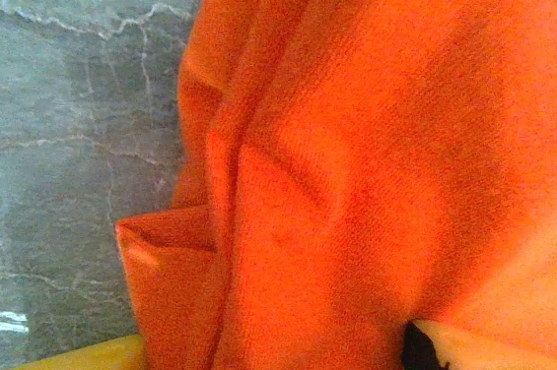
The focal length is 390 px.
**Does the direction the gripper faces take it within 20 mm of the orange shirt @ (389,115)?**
no

